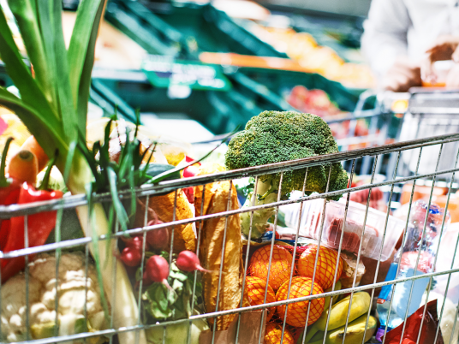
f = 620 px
- Do you know how wide the plastic bottle is? [mm]
- 60 millimetres
- how wide the orange at pixel <300, 306> is? [mm]
- 66 millimetres
- real length of the plastic bottle? [mm]
- 231 millimetres
